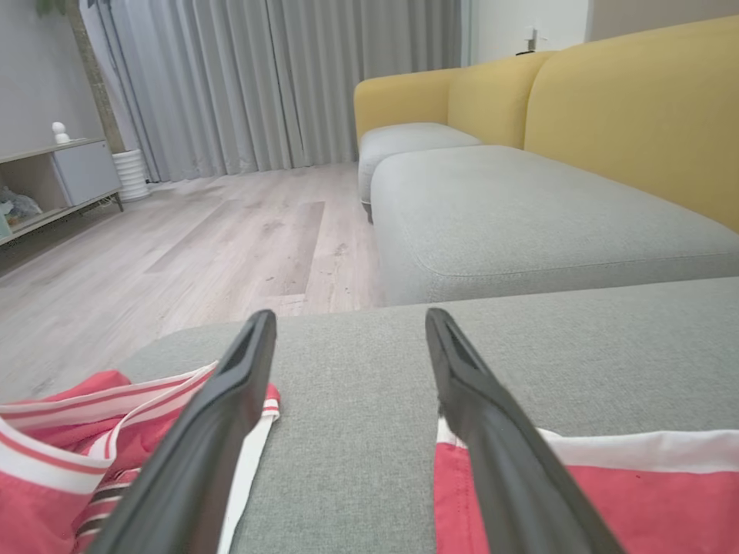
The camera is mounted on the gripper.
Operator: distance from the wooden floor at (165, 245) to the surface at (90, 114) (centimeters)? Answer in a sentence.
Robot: Going straight from the wooden floor at (165, 245) to the surface at (90, 114) covers 182.8 centimeters.
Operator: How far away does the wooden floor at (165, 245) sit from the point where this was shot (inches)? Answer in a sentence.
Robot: From where the picture was taken, the wooden floor at (165, 245) is about 72.3 inches away.
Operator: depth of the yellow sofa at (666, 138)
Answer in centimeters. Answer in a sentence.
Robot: Measured from the camera, the yellow sofa at (666, 138) is 83.1 centimeters away.
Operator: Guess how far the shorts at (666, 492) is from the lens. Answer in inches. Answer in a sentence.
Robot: The shorts at (666, 492) is at a depth of 7.4 inches.
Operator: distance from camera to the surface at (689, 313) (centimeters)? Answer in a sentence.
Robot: Measured from the camera, the surface at (689, 313) is 35.8 centimeters away.
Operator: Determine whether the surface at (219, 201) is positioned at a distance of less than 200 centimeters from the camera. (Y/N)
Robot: N.
